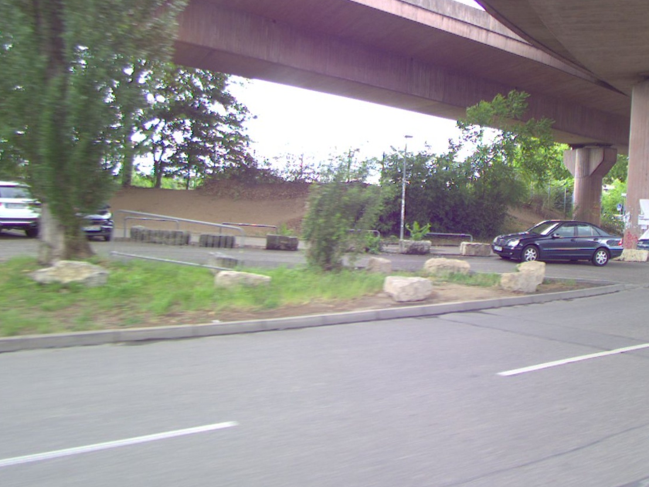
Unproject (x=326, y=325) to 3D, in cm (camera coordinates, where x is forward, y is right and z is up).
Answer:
(878, 5, -118)

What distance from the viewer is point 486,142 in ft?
79.5

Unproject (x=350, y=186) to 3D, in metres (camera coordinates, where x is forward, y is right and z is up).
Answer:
(12.62, 0.58, 1.19)

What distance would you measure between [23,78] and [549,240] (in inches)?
586

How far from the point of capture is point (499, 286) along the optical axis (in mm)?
12470

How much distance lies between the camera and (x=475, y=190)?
26.9 metres

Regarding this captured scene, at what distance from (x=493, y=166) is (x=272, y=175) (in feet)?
37.9

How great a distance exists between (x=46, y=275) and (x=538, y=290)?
926 cm

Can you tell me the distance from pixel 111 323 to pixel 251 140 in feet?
75.7

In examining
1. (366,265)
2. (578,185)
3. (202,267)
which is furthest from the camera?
(578,185)

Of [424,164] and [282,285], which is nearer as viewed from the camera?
[282,285]

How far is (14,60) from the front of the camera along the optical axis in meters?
10.4

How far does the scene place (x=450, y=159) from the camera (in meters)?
26.3

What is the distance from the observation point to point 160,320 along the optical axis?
328 inches

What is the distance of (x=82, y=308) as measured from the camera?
8627mm

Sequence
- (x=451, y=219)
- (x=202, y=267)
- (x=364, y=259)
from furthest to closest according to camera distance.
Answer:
(x=451, y=219)
(x=364, y=259)
(x=202, y=267)

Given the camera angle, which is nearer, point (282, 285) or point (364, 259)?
point (282, 285)

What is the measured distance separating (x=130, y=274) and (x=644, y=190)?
2028cm

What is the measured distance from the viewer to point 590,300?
1164 centimetres

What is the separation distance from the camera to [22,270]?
1040 centimetres

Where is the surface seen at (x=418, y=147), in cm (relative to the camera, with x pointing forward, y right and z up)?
(2401, 398, 390)

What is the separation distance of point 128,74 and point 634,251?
18637mm

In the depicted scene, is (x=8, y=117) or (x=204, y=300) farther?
(x=8, y=117)
